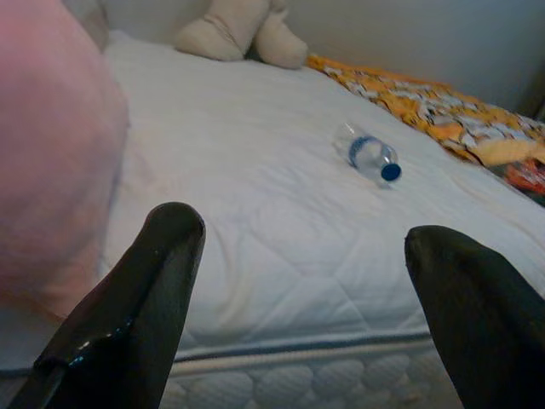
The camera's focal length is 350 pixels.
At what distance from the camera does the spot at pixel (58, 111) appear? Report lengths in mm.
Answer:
~226 mm
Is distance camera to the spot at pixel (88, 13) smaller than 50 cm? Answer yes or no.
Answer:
no
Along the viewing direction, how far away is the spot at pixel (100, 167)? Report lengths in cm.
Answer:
~28.0 cm
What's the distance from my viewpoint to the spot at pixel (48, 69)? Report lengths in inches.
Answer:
~9.0 in
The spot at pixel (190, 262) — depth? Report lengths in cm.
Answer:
~9.1 cm
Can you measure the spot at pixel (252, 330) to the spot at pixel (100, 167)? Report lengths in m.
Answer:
~0.203 m
